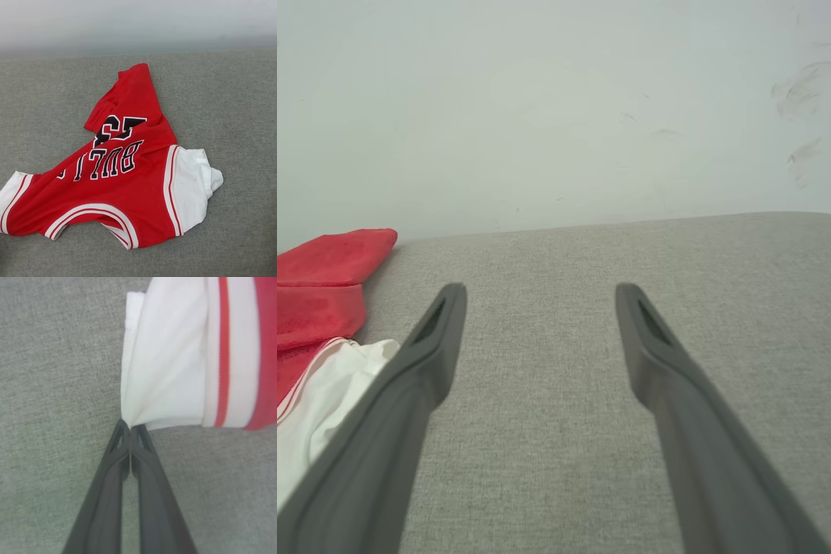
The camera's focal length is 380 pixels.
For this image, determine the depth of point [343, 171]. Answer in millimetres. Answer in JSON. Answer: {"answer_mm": 594}
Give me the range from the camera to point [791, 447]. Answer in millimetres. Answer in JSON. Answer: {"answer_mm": 199}
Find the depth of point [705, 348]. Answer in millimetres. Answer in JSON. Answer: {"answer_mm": 259}
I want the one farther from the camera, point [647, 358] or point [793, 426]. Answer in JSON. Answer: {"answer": "point [793, 426]"}
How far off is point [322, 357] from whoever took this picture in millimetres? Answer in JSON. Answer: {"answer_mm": 254}
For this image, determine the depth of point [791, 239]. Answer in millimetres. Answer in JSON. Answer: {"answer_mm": 384}
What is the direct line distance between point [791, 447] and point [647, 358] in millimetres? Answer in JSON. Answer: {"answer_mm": 170}
